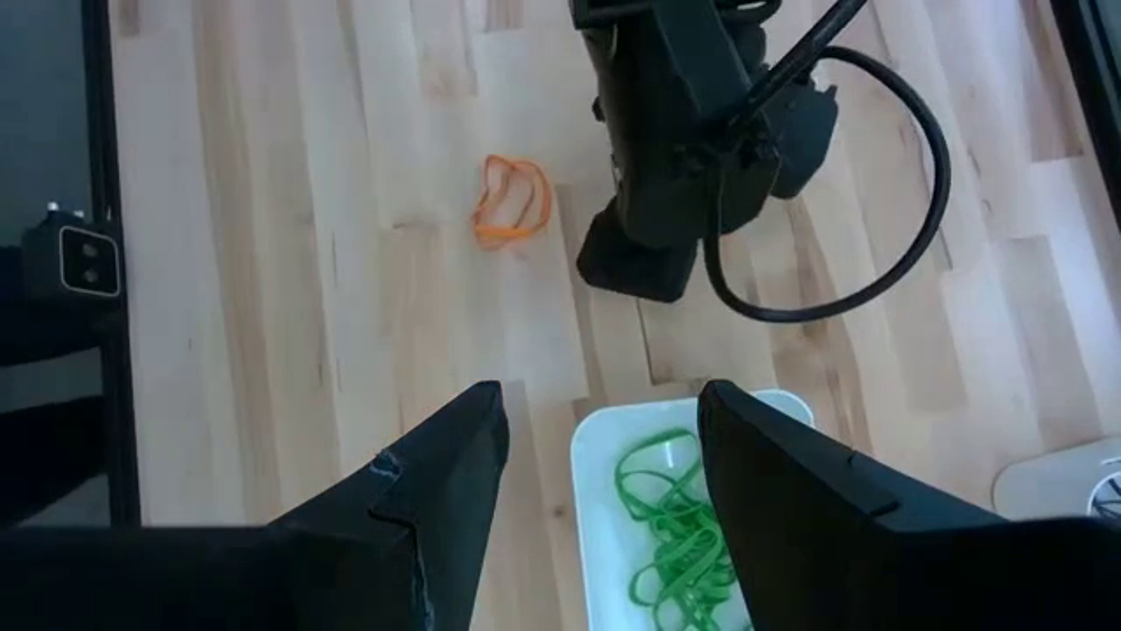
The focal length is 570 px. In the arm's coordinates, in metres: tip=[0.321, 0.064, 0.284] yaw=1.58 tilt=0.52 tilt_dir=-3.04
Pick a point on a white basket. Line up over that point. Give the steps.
White basket: at (617, 540)
Spot straight below the gripper: (597, 408)
Error right in the image ≈ 0.012 m
Error up in the image ≈ -0.087 m
Image right, in the arm's axes = (cos(yaw), sin(yaw)) = (cos(1.58), sin(1.58)) = (-0.009, 1.000)
Image up, in the arm's axes = (-sin(yaw), cos(yaw)) = (-1.000, -0.009)
Move = error right * image right + error up * image up = 0.012 * (-0.009, 1.000) + (-0.087) * (-1.000, -0.009) = (0.087, 0.013) m
Goal = tip + move = (0.321, 0.064) + (0.087, 0.013) = (0.408, 0.077) m
Length of the move = sqrt(0.087^2 + 0.013^2) = 0.088 m
Already lined up (within 0.02 m)? 0.088 >= 0.02, so no
